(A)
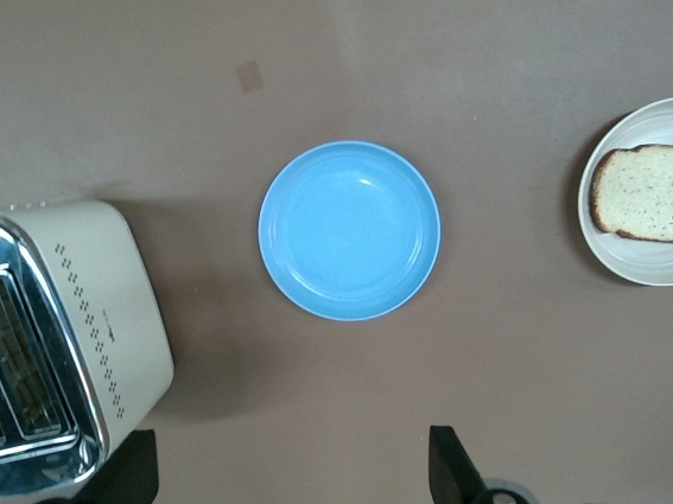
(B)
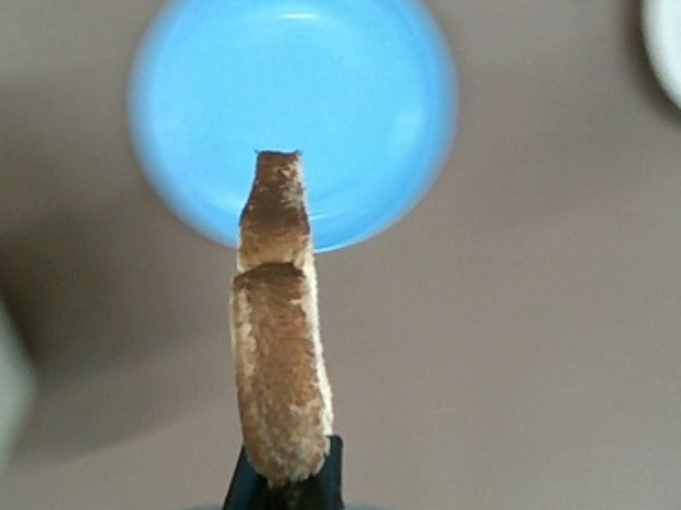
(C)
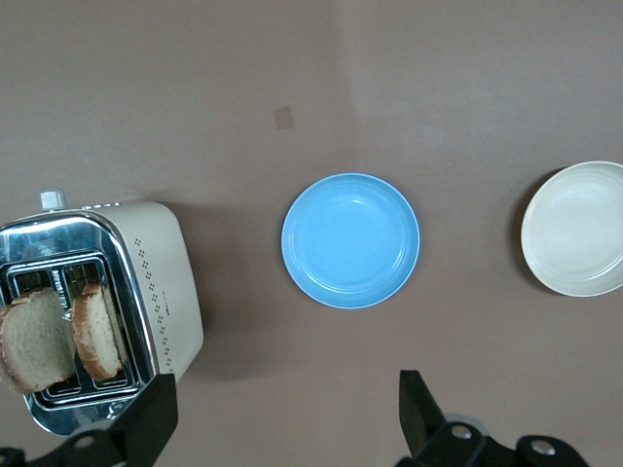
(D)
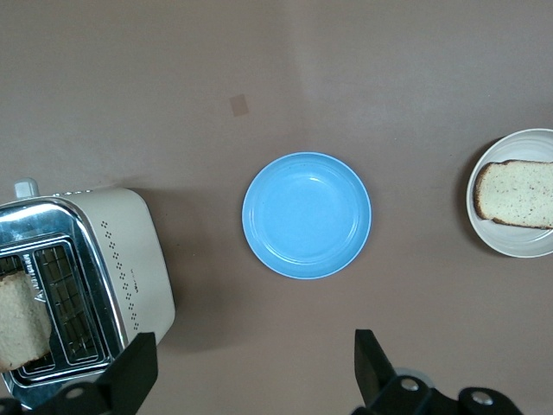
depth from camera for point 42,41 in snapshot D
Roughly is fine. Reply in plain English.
The depth of point 42,41 in snapshot D is 514 mm.
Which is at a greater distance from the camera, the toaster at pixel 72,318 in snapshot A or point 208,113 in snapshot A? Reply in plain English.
Depth comparison of the toaster at pixel 72,318 in snapshot A and point 208,113 in snapshot A: the farther is point 208,113 in snapshot A.
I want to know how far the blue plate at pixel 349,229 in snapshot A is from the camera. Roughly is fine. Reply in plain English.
Seen from the camera, the blue plate at pixel 349,229 in snapshot A lies at a depth of 521 mm.
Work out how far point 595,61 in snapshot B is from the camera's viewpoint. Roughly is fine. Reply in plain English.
Point 595,61 in snapshot B sits 500 mm from the camera.
